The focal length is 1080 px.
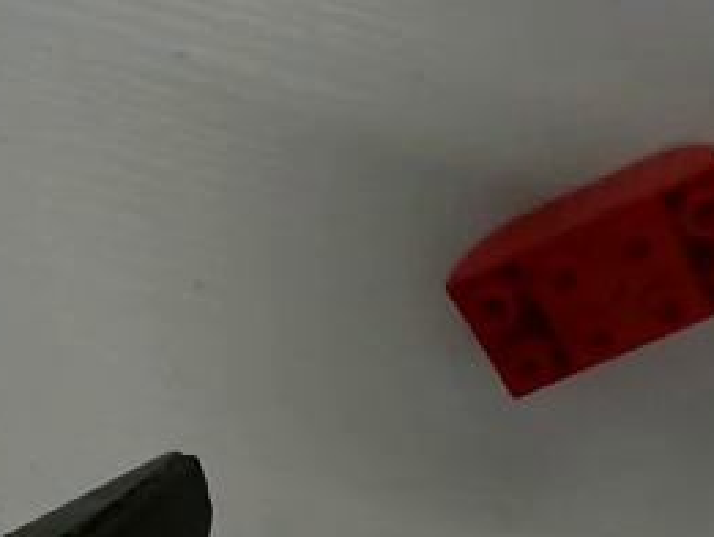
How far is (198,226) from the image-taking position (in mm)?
250

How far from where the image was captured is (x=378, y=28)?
0.223 meters

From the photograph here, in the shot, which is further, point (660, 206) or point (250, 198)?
point (250, 198)

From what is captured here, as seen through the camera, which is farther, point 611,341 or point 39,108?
point 39,108

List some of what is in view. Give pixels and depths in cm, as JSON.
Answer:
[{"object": "red lego", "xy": [619, 269], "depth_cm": 21.5}, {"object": "worktop", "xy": [206, 17], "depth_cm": 22.9}]

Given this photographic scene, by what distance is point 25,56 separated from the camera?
0.240 metres

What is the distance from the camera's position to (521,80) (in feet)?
0.730

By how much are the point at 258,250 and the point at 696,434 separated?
0.113 metres

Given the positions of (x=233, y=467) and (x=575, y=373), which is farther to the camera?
(x=233, y=467)

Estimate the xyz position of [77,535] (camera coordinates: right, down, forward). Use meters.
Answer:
(-0.028, 0.028, 0.114)

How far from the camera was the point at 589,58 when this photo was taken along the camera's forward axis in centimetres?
21.8

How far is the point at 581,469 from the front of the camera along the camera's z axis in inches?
10.33

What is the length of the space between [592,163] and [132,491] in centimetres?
13.3

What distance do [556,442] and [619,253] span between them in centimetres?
6.6

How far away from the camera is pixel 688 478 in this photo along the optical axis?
25.8 centimetres

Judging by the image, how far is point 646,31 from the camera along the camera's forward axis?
21.3cm

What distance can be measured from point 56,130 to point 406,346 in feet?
0.293

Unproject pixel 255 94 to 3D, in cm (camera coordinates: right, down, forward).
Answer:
(-2.0, -3.6, 23.4)
